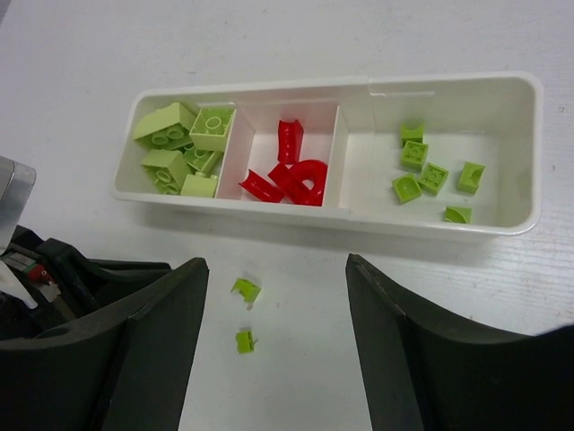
Laterally, the lime green curved brick near (212, 126) lies away from the gripper tips by 0.058 meters left.
The remaining forward travel before the fingers are even with the lime green curved brick near (212, 126) is 0.166 meters.
